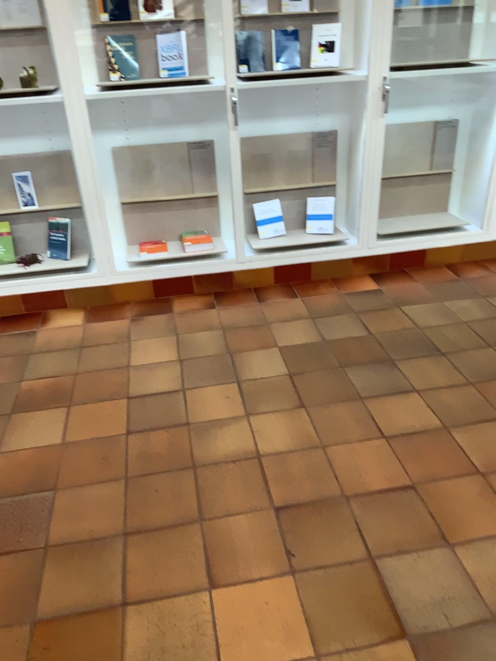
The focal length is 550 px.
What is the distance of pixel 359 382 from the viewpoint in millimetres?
2428

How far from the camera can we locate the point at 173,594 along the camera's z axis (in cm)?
157

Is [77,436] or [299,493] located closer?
[299,493]

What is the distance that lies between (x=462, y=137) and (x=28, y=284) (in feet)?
9.51

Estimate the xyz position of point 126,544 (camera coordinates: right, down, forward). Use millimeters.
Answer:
(-377, 695, 1723)

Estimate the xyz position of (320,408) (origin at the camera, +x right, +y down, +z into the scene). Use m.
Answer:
(0.31, 0.35, 2.28)

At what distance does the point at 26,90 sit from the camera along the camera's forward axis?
298cm

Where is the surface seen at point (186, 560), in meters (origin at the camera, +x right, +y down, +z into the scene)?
(-0.18, 0.72, 1.66)

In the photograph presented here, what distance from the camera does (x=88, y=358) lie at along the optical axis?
2693mm

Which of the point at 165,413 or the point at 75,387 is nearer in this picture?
the point at 165,413

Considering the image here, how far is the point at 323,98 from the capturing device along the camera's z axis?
338 centimetres

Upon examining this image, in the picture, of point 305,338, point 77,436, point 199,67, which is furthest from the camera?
point 199,67

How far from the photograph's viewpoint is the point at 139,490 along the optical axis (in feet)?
6.30

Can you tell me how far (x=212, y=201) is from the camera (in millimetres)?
3535

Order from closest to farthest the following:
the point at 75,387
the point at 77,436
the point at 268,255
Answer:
1. the point at 77,436
2. the point at 75,387
3. the point at 268,255

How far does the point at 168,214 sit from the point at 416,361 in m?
1.82

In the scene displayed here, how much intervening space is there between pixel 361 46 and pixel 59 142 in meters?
1.77

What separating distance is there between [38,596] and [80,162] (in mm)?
2139

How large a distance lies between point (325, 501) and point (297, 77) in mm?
2285

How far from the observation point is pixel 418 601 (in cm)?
151

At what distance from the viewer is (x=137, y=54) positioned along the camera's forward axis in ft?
9.74

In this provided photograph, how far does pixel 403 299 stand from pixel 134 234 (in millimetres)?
1685

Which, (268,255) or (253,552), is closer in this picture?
(253,552)
